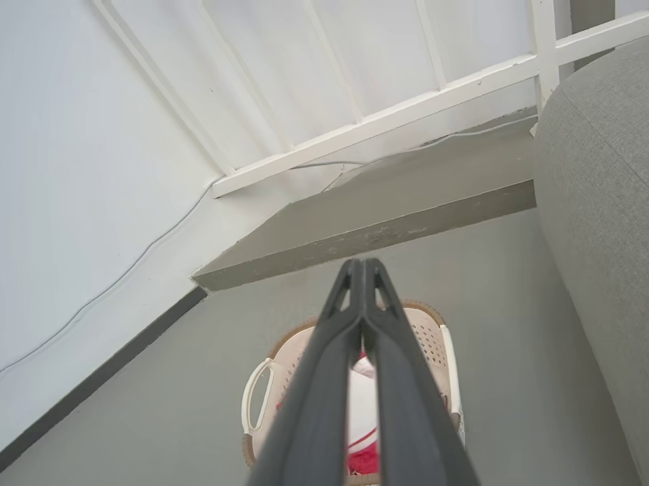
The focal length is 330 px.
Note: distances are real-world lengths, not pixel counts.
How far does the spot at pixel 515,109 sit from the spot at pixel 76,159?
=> The real-world distance between the spot at pixel 76,159 and the spot at pixel 515,109 is approximately 1.065 m.
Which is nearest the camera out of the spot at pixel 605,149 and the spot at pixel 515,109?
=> Looking at the spot at pixel 605,149 and the spot at pixel 515,109, the camera sits closer to the spot at pixel 605,149.
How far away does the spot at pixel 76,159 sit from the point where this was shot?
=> Relative to the camera, the spot at pixel 76,159 sits at a depth of 0.779 m.
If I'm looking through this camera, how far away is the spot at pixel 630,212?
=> The image puts the spot at pixel 630,212 at a depth of 0.223 m.
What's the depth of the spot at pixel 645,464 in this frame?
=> The depth of the spot at pixel 645,464 is 0.225 m.
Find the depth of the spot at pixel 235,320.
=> The distance between the lens and the spot at pixel 235,320 is 0.878 m.
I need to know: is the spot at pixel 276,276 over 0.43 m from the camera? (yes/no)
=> Yes
